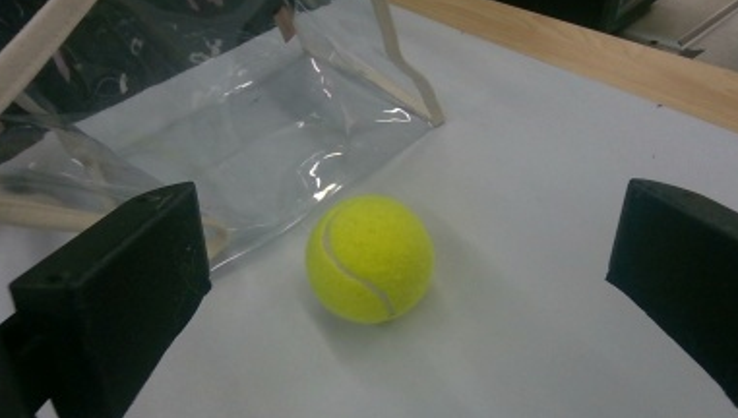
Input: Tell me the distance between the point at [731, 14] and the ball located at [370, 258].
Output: Roughly 203.6 cm.
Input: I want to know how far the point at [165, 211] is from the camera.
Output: 7.6 cm or so.
